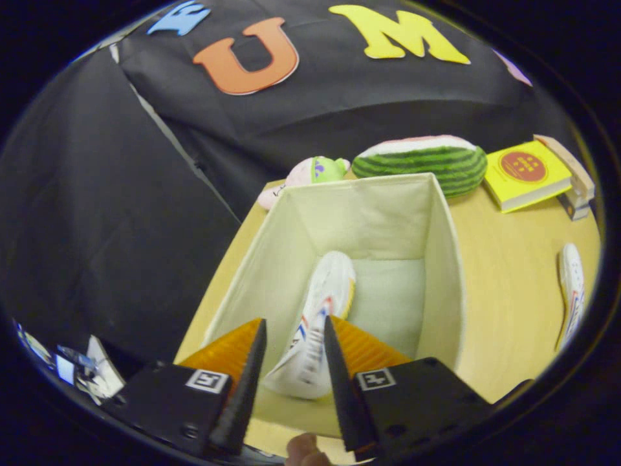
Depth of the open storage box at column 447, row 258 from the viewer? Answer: 0.157 metres.
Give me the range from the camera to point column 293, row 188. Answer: 0.255 metres.
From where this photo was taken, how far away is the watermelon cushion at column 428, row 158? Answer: 0.301 metres.
